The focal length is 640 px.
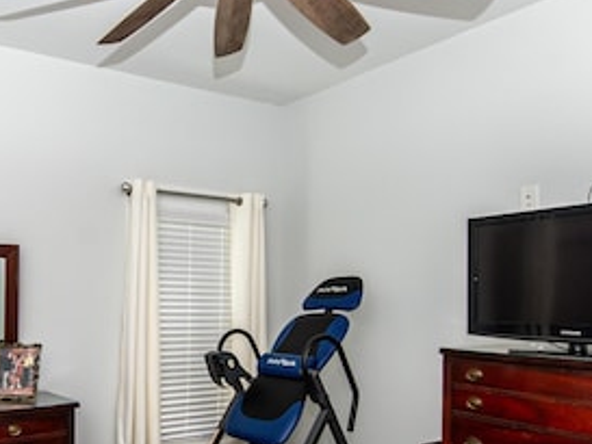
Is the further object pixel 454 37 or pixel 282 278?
pixel 282 278

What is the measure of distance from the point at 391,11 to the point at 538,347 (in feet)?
5.54

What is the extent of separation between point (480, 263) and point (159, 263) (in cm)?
177

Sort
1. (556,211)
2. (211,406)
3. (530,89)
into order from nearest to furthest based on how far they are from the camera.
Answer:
(556,211) < (530,89) < (211,406)

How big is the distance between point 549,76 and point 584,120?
27cm

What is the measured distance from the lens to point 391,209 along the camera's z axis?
3931mm

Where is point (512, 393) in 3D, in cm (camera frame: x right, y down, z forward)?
(80, 67, 265)

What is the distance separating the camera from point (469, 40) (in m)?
3.66

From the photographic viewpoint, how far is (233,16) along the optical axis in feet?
7.29

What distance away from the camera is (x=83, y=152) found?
11.8 ft

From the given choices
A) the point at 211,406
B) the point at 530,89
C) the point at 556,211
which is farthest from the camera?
the point at 211,406

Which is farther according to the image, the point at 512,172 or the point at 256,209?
the point at 256,209

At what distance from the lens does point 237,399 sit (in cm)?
348

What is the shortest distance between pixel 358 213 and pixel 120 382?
176cm

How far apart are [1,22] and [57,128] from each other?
649 mm

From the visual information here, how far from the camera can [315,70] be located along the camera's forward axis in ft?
13.1

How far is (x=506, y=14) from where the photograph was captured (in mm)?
3481

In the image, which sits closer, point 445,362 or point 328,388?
point 445,362

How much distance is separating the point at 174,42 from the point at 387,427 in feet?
7.93

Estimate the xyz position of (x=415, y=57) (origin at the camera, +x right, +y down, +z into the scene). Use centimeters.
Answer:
(61, -89, 390)

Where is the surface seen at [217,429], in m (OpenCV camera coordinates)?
(-0.48, 1.29, 3.86)

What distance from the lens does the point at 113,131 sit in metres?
3.74

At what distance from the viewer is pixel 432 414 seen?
11.6ft
